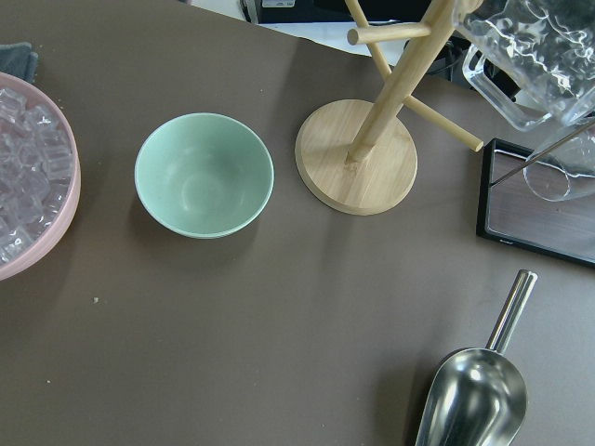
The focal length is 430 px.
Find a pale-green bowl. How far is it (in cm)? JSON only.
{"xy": [205, 176], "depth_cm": 47.2}
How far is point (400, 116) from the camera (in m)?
0.552
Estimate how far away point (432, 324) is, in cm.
47.2
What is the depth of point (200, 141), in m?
0.461
